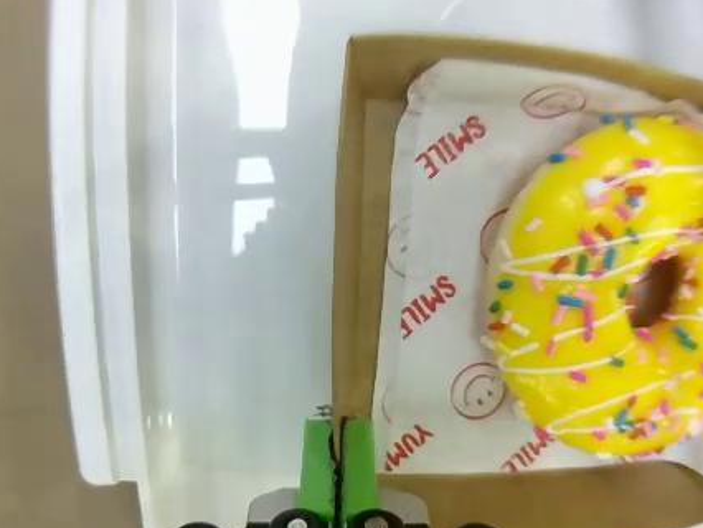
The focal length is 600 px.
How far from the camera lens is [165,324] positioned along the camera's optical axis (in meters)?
0.159

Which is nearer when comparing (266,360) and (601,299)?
(601,299)

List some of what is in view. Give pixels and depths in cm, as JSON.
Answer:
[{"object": "yellow sprinkled donut", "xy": [631, 311], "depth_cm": 14.4}, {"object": "brown cardboard tray", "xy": [360, 218], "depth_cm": 15.7}]

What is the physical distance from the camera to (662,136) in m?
0.134

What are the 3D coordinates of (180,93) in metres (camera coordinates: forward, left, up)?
(0.148, 0.044, 0.045)

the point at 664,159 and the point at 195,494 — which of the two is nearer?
the point at 664,159

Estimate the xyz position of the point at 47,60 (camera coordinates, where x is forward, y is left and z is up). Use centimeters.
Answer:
(15.0, 8.6, 6.0)

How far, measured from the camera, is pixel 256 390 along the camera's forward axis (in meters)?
0.167

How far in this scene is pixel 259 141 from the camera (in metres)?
0.153

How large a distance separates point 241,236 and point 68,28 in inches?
2.80

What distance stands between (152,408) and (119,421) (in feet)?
0.037

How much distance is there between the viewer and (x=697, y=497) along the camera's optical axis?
17.1 cm

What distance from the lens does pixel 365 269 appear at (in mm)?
161

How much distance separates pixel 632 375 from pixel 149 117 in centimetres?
14.2

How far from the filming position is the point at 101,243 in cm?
14.3

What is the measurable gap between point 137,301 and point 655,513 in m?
0.173

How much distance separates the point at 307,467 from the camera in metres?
0.131
